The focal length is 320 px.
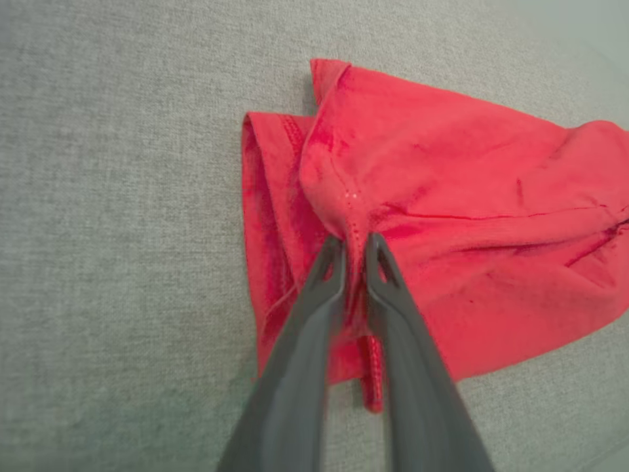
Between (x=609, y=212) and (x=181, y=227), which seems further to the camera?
(x=609, y=212)

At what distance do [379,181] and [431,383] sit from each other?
92 mm

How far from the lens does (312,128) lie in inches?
5.22

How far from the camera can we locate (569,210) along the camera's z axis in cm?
17.0

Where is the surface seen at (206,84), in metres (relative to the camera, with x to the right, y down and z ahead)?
(-0.048, -0.067, 0.143)

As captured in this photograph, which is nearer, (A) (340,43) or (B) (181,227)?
(B) (181,227)

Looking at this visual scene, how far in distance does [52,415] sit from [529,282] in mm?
196

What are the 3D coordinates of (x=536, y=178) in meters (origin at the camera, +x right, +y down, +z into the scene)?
(0.133, -0.034, 0.178)

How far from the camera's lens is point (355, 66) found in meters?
0.163

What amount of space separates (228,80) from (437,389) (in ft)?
0.484

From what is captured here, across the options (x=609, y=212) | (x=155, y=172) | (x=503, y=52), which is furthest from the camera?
(x=503, y=52)

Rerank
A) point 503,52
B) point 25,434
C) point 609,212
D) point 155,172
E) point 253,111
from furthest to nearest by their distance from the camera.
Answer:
point 503,52
point 609,212
point 253,111
point 155,172
point 25,434

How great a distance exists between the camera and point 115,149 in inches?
4.82

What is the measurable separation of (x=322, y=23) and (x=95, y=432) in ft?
0.705

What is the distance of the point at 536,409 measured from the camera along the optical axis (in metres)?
0.159

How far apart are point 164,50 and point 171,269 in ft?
0.323

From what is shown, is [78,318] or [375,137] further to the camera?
[375,137]

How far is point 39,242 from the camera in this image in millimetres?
107

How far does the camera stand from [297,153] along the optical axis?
136mm

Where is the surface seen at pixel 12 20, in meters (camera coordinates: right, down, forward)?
(-0.119, -0.085, 0.125)

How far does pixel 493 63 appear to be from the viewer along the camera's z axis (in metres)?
0.241

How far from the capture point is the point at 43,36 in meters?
0.127
